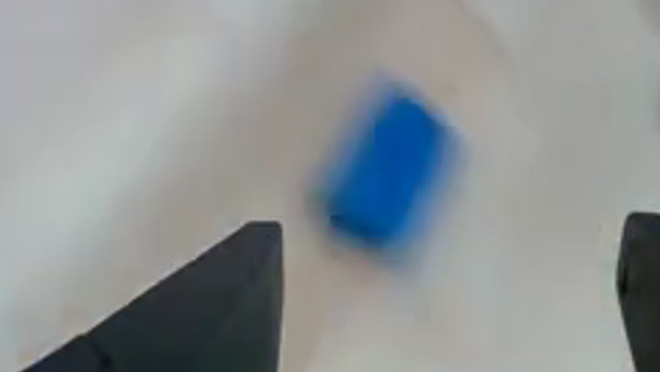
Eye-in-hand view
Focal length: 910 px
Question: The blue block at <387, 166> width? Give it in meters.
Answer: 0.037 m.

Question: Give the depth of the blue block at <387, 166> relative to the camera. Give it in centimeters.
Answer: 33.3 cm.

